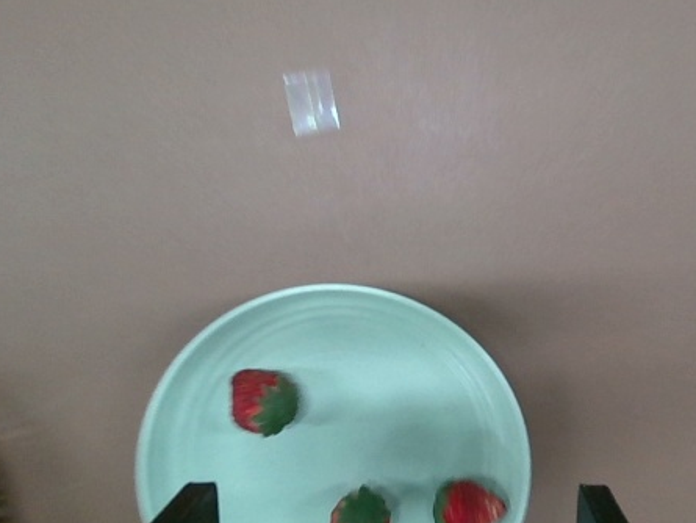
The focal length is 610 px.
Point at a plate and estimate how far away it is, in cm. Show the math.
Location: (387, 364)
Endpoints: (136, 461), (530, 461)
Span in pixels = 530 - 136 = 394 px
Actual span: about 19.9 cm
Depth = focal length * actual span / span in pixels = 610 * 19.9 / 394 = 30.8 cm
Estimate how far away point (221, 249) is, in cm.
31.9
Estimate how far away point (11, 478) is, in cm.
32.5
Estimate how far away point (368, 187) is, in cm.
32.0
